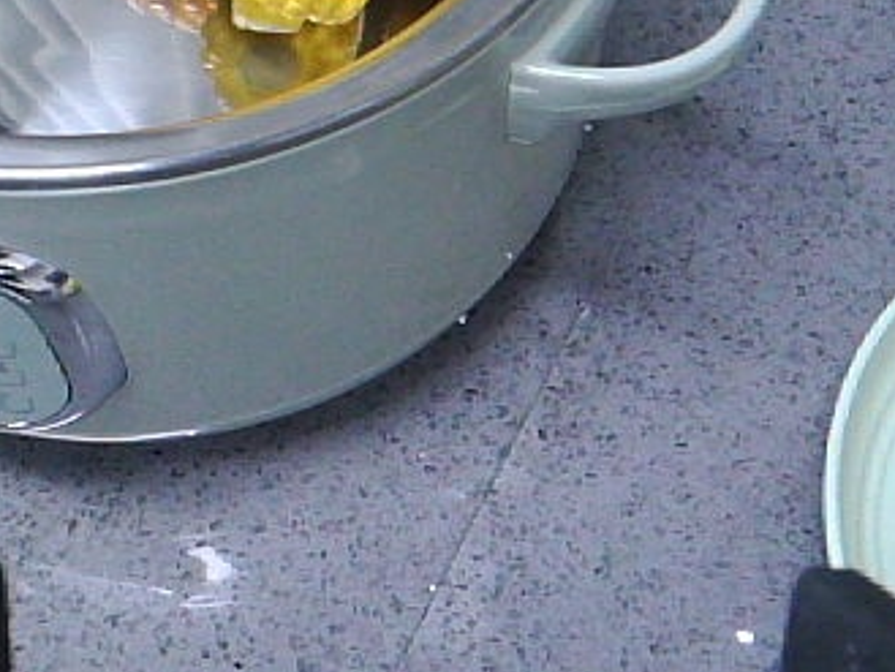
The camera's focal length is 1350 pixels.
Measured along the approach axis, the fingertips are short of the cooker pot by 15.6 centimetres.
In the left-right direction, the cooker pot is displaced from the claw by 2.1 centimetres left.
